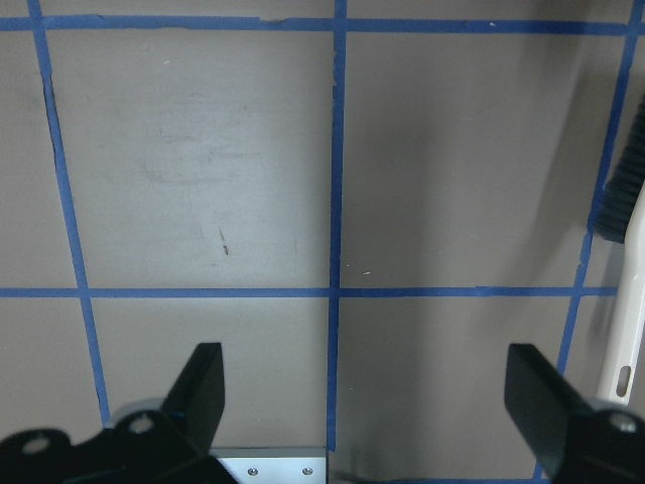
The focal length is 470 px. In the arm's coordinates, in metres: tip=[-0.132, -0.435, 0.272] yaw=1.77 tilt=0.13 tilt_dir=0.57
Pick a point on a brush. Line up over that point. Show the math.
Brush: at (619, 222)
Where the gripper would land: (335, 186)
Offset right in the image ~ 0.245 m
Offset up in the image ~ -0.034 m
Image right, in the arm's axes = (cos(yaw), sin(yaw)) = (cos(1.77), sin(1.77)) = (-0.198, 0.980)
Image up, in the arm's axes = (-sin(yaw), cos(yaw)) = (-0.980, -0.198)
Move = offset right * image right + offset up * image up = 0.245 * (-0.198, 0.980) + (-0.034) * (-0.980, -0.198) = (-0.015, 0.247) m
Target = tip + move = (-0.132, -0.435) + (-0.015, 0.247) = (-0.147, -0.188) m
Length of the move = sqrt((-0.015)**2 + 0.247**2) = 0.247 m
Already lined up (within 0.02 m)? 0.247 >= 0.02, so no
